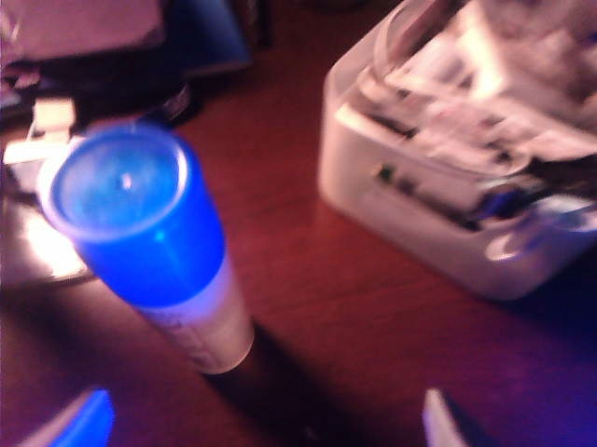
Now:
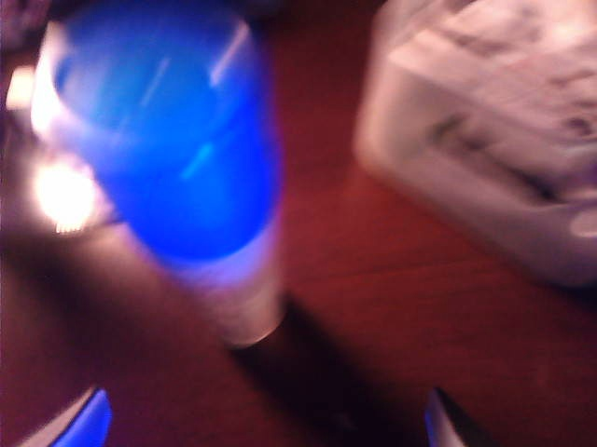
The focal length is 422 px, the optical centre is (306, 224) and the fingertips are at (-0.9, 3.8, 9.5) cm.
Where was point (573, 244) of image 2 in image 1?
[497, 264]
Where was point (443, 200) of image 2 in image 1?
[389, 233]
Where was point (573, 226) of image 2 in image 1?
[493, 249]
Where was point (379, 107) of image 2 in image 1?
[327, 158]
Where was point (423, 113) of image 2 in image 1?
[363, 162]
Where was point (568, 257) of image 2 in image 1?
[497, 275]
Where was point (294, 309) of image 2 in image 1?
[264, 337]
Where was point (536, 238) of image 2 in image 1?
[466, 261]
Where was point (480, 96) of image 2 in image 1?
[404, 147]
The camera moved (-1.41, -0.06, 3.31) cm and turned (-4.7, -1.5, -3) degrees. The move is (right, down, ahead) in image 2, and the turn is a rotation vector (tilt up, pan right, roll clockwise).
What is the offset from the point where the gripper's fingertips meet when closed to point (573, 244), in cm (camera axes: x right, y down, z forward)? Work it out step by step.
In image 1: (497, 264)
Lens distortion: small
With the camera's turn undone = (497, 264) rotated by (4.7, 1.5, 3) degrees = (508, 240)
Shift in x = 508 - 573 = -65 px
Pixels from centre = 508 - 306 = 202 px
Depth = (focal length * move right - pixels from centre * move ahead) / shift = (422 * (-1.41) - 202 * 3.31) / (-65) = (-595.02 - 668.62) / (-65) = -1263.64 / (-65) = 19.4 cm
Right of the camera = (x - centre x) * depth / focal length = (573 - 306) * 19.4 / 422 = 12.3 cm
Down from the camera = (y - centre y) * depth / focal length = (244 - 224) * 19.4 / 422 = 0.9 cm
Offset = (right, down, depth) - fingertips = (12.3, 0.9, 19.4) - (-0.9, 3.8, 9.5) = (13.2, -2.9, 9.9) cm
Between the fingers? no
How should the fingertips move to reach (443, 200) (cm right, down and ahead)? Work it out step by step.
In image 1: (389, 233)
Lens distortion: small
With the camera's turn undone = (389, 233) rotated by (4.7, 1.5, 3) degrees = (401, 203)
Shift in x = 401 - 443 = -42 px
Pixels from centre = 401 - 306 = 95 px
Depth = (focal length * move right - pixels from centre * move ahead) / shift = (422 * (-1.41) - 95 * 3.31) / (-42) = (-595.02 - 314.45) / (-42) = -909.47 / (-42) = 21.7 cm
Right of the camera = (x - centre x) * depth / focal length = (443 - 306) * 21.7 / 422 = 7.0 cm
Down from the camera = (y - centre y) * depth / focal length = (200 - 224) * 21.7 / 422 = -1.2 cm
Offset = (right, down, depth) - fingertips = (7.0, -1.2, 21.7) - (-0.9, 3.8, 9.5) = (7.9, -5.0, 12.2) cm
Between the fingers? no
